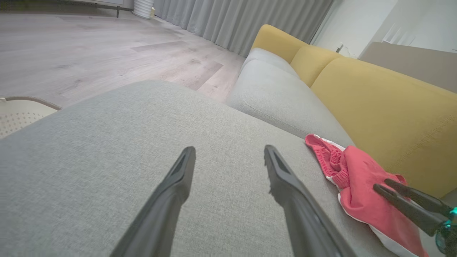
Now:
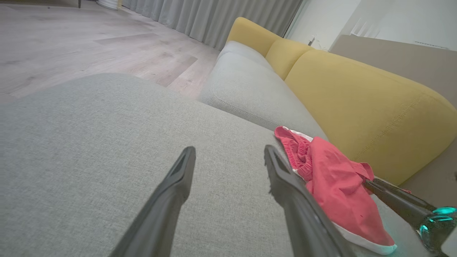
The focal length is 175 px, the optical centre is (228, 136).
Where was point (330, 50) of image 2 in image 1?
[359, 58]
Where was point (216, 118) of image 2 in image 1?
[250, 124]
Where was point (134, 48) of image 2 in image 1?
[165, 55]
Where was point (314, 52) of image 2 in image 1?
[343, 60]
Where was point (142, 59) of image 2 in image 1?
[173, 65]
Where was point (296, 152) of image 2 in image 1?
[328, 160]
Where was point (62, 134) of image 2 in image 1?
[127, 132]
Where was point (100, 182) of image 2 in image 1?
[161, 175]
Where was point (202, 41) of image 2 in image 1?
[228, 48]
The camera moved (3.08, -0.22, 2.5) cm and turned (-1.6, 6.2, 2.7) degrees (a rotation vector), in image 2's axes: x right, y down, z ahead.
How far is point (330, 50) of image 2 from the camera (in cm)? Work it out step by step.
Same point in image 1: (359, 58)
Lens distortion: too large to triangulate
Depth: about 164.1 cm
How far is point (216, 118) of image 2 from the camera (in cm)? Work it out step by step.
Same point in image 1: (250, 124)
Lens distortion: small
With the camera's turn undone = (250, 124) rotated by (1.6, -6.2, -2.7) degrees = (230, 119)
Parallax in x = 230 - 216 = 14 px
Pixels from centre = 230 - 228 = 2 px
Depth = (focal length * move right - pixels from centre * move ahead) / parallax = (175 * 3.08 - 2 * 2.5) / 14 = (539 - 5) / 14 = 534 / 14 = 38.1 cm
